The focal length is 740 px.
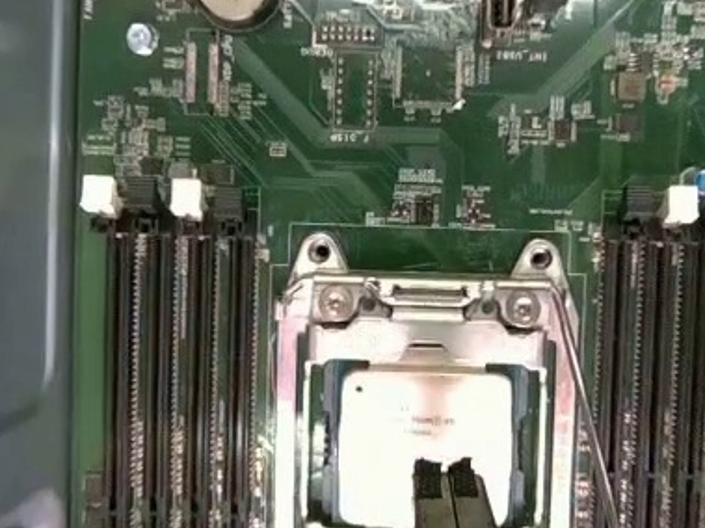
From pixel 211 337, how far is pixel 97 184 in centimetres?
4.7

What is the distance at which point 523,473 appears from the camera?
0.188 metres

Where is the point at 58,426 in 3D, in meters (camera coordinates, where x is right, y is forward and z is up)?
(-0.075, 0.195, -0.041)

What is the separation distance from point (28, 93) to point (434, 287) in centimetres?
10.7

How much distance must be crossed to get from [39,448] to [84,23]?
108 mm

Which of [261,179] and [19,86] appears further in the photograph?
[261,179]

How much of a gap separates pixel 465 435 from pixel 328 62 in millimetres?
101

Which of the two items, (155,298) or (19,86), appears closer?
(19,86)

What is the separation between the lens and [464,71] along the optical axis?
0.614 ft

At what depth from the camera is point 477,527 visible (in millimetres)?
126

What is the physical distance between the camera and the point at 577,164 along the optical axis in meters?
0.186

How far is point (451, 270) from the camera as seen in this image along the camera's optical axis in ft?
0.623

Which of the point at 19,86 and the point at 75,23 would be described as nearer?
the point at 19,86

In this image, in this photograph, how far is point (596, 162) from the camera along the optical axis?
18.6 centimetres

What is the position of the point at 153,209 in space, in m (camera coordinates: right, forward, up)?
(-0.046, 0.176, 0.013)

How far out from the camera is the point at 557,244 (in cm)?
18.8

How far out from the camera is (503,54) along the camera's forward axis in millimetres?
186

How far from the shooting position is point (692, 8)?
18.2cm

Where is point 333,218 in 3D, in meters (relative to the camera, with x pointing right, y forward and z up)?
(-0.005, 0.191, 0.012)

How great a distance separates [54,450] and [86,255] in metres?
0.050
